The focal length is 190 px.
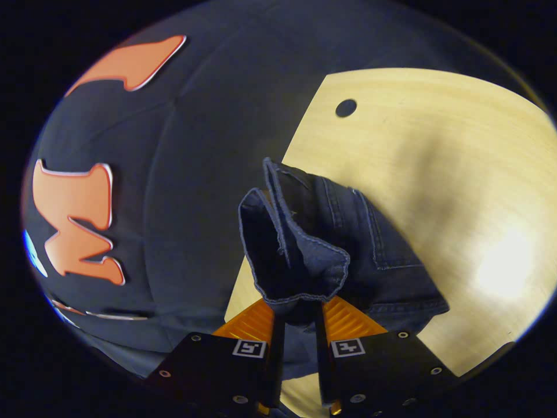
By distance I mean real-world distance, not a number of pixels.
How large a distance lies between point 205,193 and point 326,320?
39.2 cm

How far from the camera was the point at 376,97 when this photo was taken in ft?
0.87

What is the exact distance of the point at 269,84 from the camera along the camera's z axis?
0.33 metres

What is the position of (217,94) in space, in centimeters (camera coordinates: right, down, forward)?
(-13.0, -26.2, 29.3)

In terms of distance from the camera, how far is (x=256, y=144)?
403 millimetres

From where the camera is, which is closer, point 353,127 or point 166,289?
point 353,127

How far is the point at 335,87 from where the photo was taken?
1.219ft

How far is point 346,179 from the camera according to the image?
303 mm

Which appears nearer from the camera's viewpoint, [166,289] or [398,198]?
[398,198]

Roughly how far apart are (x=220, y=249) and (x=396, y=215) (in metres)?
0.47

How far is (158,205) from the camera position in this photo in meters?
0.36

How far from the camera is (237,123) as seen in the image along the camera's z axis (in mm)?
353

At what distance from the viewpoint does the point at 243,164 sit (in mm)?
416

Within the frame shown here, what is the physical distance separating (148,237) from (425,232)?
56.5cm

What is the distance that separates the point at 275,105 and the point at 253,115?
61 millimetres

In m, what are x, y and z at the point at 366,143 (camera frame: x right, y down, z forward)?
(0.149, -0.131, 0.276)

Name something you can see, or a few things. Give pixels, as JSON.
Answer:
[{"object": "table", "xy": [474, 173]}, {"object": "back pocket", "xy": [376, 244]}, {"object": "bunched waist", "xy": [295, 256]}]

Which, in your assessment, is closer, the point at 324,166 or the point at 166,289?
the point at 324,166
